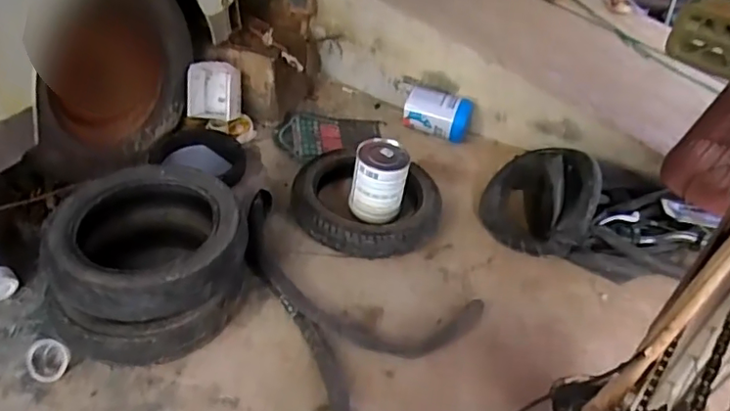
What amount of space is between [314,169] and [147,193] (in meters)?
0.409

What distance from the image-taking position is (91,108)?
4.555 ft

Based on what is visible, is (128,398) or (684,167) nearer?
(128,398)

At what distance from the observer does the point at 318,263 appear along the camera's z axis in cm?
130.5

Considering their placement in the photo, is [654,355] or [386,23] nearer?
[654,355]

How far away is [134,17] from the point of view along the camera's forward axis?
4.444 ft

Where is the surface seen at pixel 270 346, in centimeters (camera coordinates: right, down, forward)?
(-18.7, 28.0, 112.1)

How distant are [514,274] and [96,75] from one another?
3.581 ft

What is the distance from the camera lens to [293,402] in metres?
1.030

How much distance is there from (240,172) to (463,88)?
708 mm

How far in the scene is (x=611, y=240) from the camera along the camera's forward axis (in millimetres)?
1350

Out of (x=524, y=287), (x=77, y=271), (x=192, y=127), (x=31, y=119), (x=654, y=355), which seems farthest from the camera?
(x=192, y=127)

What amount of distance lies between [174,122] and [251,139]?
0.715 feet

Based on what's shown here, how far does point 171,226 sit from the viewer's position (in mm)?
1247

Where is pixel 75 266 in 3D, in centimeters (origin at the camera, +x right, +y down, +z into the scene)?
(-49.4, 10.5, 96.9)

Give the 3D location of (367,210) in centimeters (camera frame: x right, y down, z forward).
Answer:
(0.6, 1.3, 138.0)

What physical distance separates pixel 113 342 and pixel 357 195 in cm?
61.8

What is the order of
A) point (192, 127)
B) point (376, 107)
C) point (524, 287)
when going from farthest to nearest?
point (376, 107)
point (192, 127)
point (524, 287)

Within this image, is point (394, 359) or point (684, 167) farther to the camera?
point (684, 167)

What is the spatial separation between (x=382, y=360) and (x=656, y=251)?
0.724 metres

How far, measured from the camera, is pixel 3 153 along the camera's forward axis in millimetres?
1058

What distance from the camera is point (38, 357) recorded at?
103.6 centimetres

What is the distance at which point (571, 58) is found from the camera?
1.861 meters
